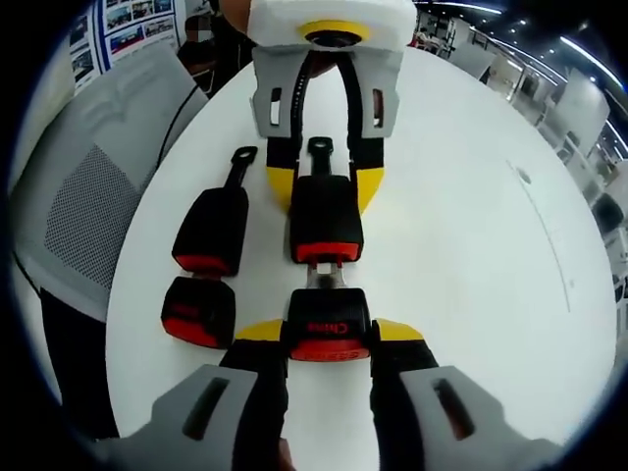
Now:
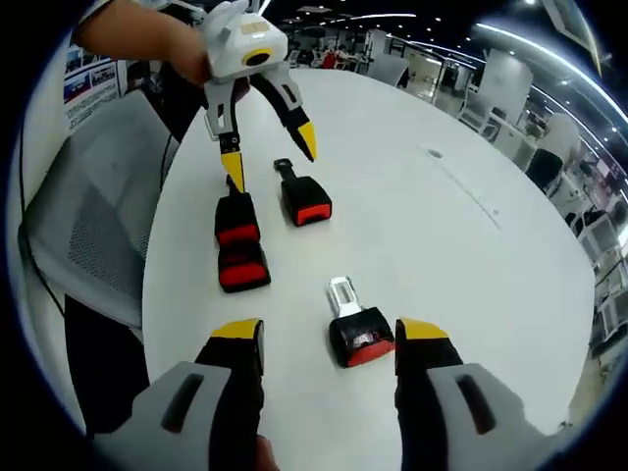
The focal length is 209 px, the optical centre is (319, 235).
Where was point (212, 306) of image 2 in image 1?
[163, 344]
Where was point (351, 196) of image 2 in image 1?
[406, 222]
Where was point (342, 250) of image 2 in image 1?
hidden
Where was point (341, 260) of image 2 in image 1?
hidden
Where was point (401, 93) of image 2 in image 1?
[485, 89]
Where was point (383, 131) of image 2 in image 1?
[465, 128]
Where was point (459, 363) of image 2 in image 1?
on the gripper
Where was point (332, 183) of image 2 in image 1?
[382, 192]
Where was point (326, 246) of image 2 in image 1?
hidden
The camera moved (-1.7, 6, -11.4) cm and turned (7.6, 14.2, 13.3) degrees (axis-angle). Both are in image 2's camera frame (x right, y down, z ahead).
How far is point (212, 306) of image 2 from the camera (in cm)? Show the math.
Same point in image 1: (163, 344)
Lens distortion: too large to triangulate
Depth ≈ 18.4 cm
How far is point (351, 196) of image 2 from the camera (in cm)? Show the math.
Same point in image 1: (406, 222)
Lens distortion: small
Without the rotation = (406, 222) rotated by (-7.6, -14.2, -13.3) degrees = (348, 237)
Parallax in y = 237 − 196 = 41 px
Pixels from centre = 237 − 235 = 2 px
Depth = (focal length × move down − pixels from centre × move ahead) ÷ parallax = (209 × 6 − 2 × (-11.4)) ÷ 41 = (1254 − (-22.8)) ÷ 41 = 1276.8 ÷ 41 = 31.1 cm
